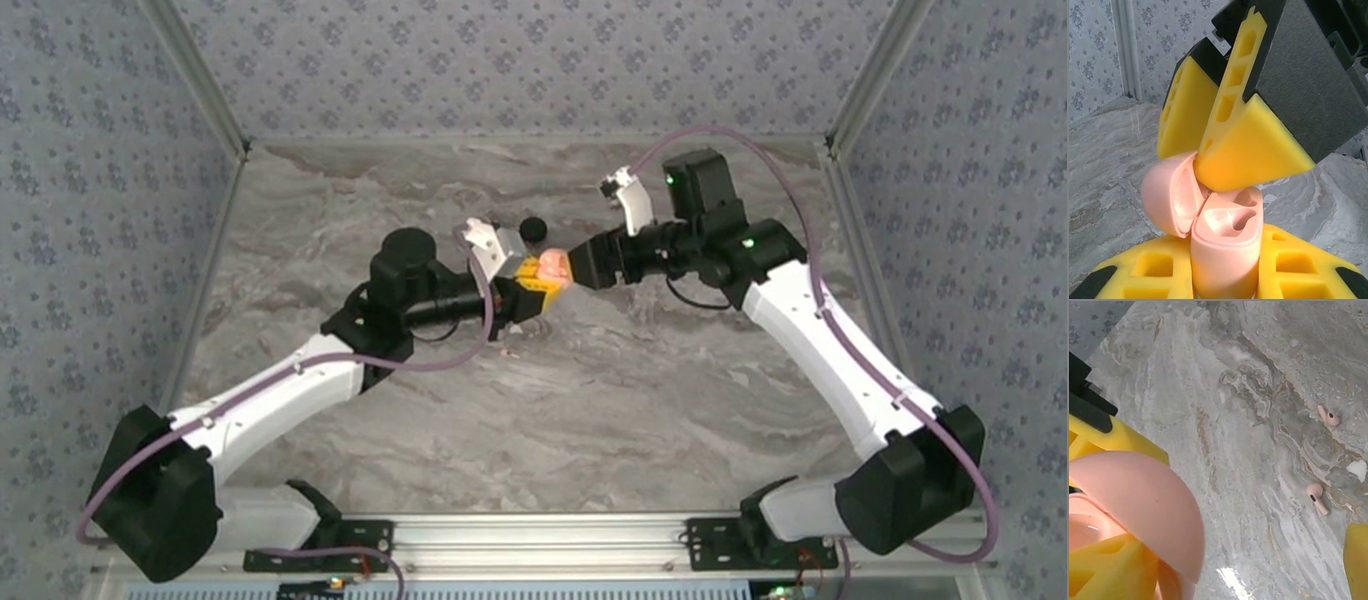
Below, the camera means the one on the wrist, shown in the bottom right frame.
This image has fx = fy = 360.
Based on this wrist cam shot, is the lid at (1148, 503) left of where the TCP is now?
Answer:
yep
